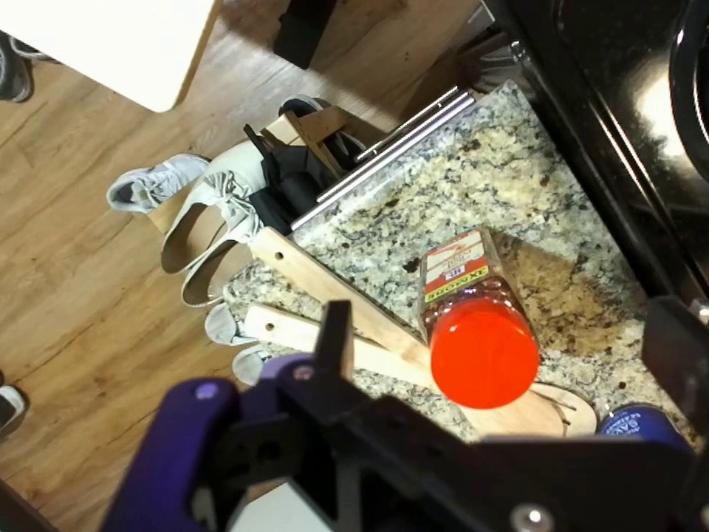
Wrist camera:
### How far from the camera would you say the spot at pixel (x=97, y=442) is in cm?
159.8

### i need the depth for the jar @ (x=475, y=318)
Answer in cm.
26.7

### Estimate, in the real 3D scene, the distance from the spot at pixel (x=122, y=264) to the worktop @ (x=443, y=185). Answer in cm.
118.7

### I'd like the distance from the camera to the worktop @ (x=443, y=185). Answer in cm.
39.0

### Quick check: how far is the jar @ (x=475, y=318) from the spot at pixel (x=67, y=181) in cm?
131.4

